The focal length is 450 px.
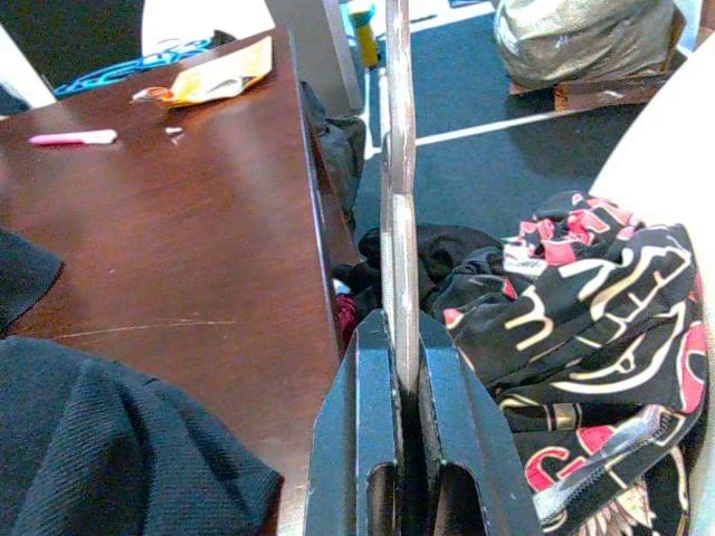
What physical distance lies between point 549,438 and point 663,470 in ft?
0.228

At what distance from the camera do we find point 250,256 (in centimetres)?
27.0

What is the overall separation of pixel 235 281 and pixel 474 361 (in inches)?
7.14

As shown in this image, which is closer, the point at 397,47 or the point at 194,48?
the point at 397,47

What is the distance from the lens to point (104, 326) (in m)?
0.256

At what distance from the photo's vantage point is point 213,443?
16.5 centimetres

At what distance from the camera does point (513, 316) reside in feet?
1.036

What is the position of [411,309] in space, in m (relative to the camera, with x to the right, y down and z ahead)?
(0.010, 0.008, 0.080)

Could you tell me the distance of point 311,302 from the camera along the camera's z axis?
0.230 m

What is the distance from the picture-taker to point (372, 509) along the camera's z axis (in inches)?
2.41

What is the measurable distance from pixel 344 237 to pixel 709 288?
562mm

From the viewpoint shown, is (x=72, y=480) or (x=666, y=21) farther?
(x=666, y=21)

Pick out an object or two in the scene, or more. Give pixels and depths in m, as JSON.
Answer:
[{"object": "table", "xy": [169, 235], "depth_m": 0.311}]

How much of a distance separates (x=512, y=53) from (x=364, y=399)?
161.9 cm

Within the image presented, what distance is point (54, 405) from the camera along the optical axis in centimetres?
13.3

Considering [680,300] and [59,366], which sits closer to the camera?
[59,366]

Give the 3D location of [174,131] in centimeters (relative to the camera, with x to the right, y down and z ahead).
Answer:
(-18.1, -13.1, 45.2)

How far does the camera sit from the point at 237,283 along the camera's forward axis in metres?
0.256
